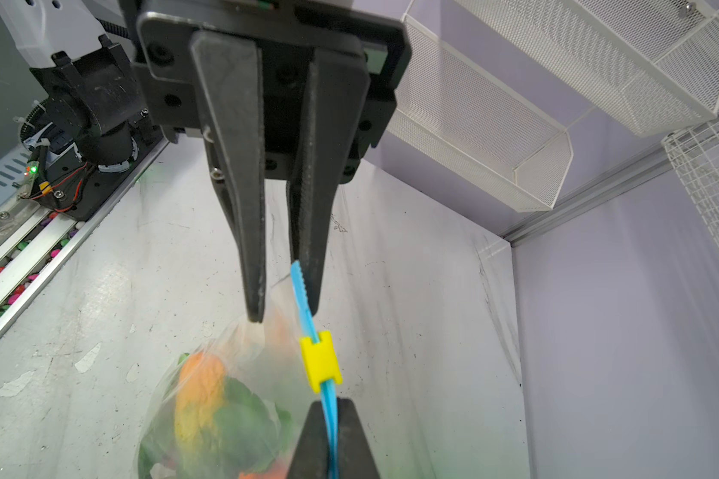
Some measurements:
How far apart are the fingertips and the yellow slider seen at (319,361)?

2.2 cm.

